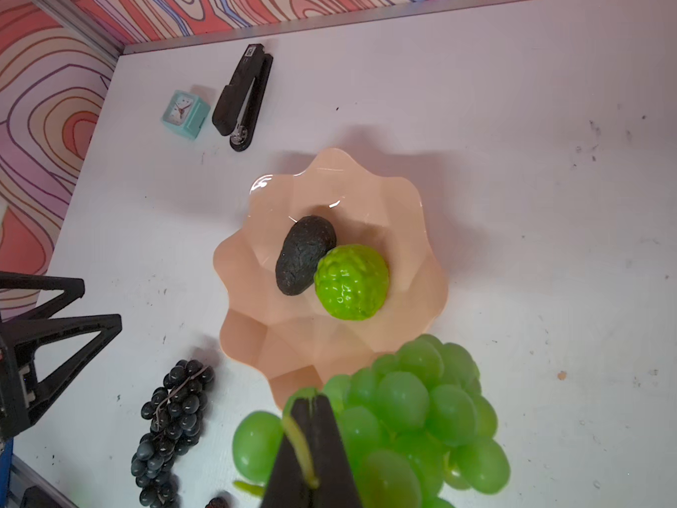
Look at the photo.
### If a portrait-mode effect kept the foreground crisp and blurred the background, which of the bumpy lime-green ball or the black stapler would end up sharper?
the bumpy lime-green ball

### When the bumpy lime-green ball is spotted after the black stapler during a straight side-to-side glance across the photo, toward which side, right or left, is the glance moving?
right

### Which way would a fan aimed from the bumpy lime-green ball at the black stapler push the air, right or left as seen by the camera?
left

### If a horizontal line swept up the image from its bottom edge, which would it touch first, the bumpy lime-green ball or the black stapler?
the bumpy lime-green ball

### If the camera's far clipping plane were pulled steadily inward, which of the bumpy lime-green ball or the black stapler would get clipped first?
the black stapler

